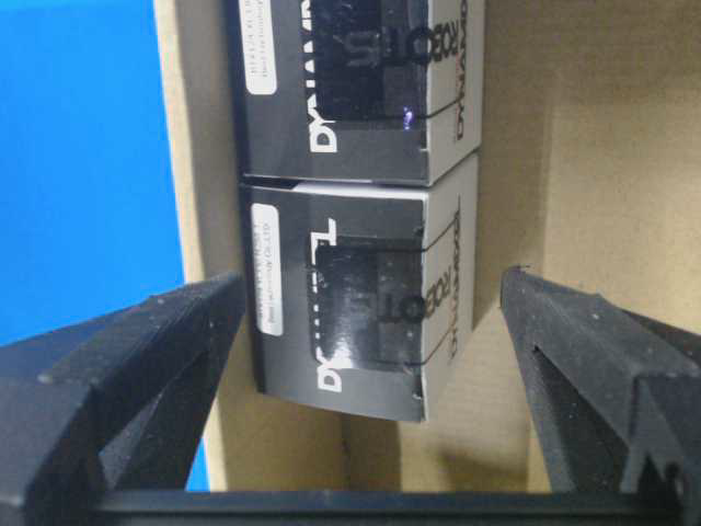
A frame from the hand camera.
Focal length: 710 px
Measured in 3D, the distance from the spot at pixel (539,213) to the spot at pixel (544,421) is three inches.
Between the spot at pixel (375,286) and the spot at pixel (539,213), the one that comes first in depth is the spot at pixel (375,286).
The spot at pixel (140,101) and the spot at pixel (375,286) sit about five inches from each other.
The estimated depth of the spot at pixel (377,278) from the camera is seven inches.
